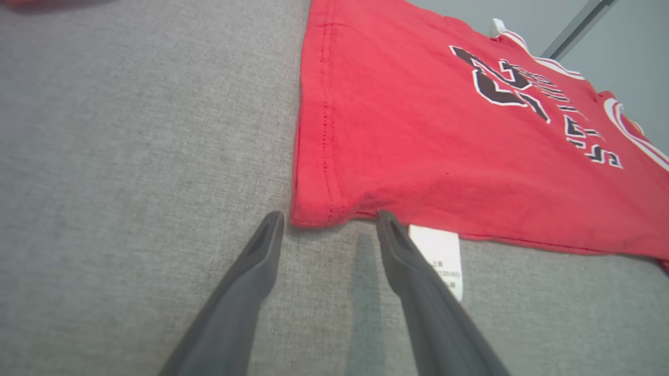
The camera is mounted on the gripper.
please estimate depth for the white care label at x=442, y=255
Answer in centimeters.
11.7 cm, roughly.
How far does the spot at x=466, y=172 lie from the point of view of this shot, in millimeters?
Depth: 136 mm.
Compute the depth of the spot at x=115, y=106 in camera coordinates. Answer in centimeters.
The spot at x=115, y=106 sits about 10.9 cm away.
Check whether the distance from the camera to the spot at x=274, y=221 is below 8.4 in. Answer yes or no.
Yes.
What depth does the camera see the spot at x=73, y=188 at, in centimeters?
9.0 cm, roughly.
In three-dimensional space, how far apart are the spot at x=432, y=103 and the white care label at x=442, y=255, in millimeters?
Roughly 101 mm.
